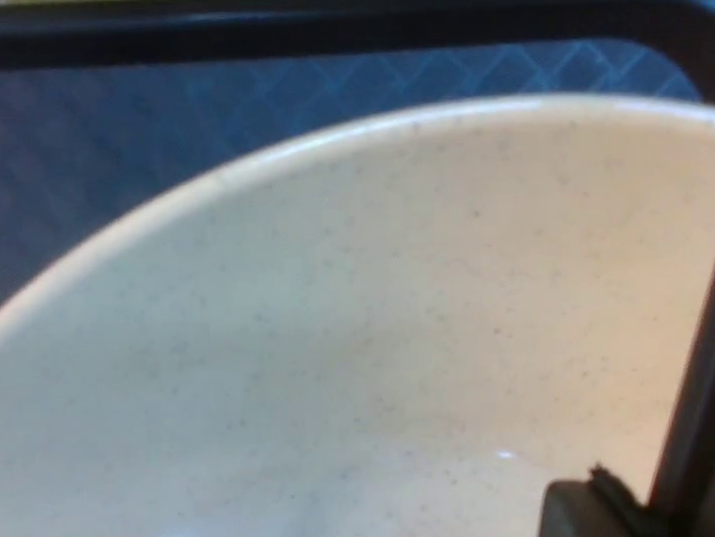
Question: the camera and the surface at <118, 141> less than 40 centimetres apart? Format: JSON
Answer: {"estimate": true}

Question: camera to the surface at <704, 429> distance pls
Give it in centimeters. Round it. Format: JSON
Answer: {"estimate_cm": 9}

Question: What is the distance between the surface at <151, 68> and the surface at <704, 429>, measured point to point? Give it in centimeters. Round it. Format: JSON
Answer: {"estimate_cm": 14}

